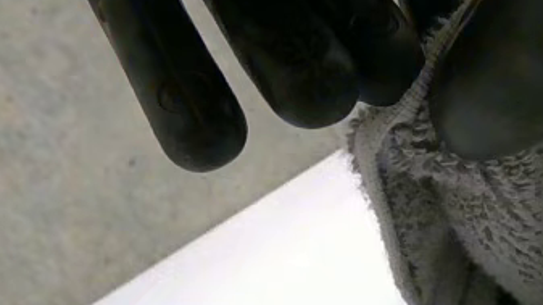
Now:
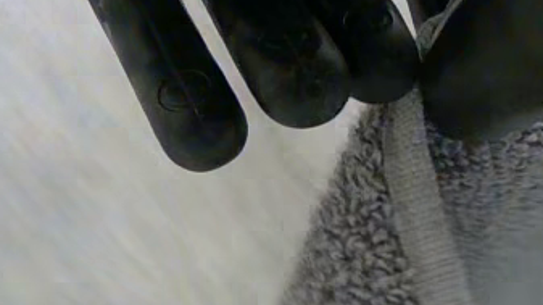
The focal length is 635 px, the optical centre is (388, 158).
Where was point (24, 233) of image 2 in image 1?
out of view
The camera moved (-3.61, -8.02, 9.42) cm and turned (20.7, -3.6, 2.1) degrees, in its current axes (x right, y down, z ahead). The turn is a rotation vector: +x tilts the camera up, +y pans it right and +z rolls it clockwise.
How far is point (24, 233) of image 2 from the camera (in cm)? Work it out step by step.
In image 1: out of view, so can't triangulate
Depth by eye: about 49.4 cm
